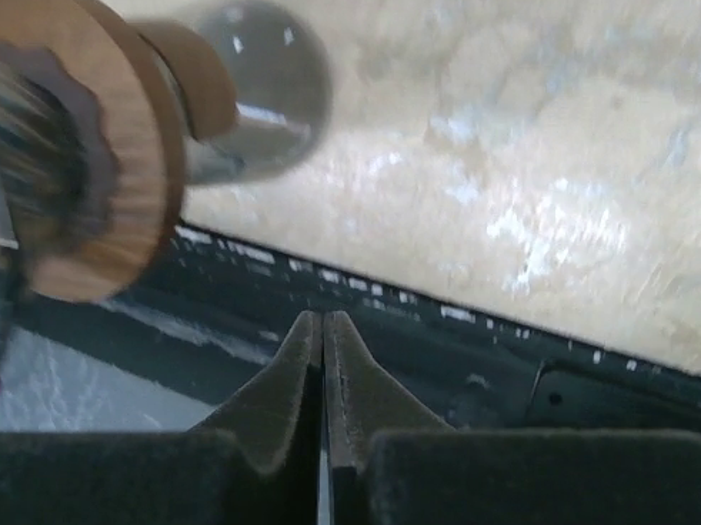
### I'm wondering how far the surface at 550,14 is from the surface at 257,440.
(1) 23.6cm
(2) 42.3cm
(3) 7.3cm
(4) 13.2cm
(1) 23.6cm

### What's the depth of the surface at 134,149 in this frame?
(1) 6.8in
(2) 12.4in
(1) 6.8in

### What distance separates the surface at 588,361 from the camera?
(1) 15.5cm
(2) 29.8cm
(2) 29.8cm

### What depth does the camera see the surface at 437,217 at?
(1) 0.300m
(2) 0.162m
(1) 0.300m

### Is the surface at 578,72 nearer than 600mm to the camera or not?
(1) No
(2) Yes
(2) Yes

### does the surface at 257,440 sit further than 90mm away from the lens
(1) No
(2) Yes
(1) No

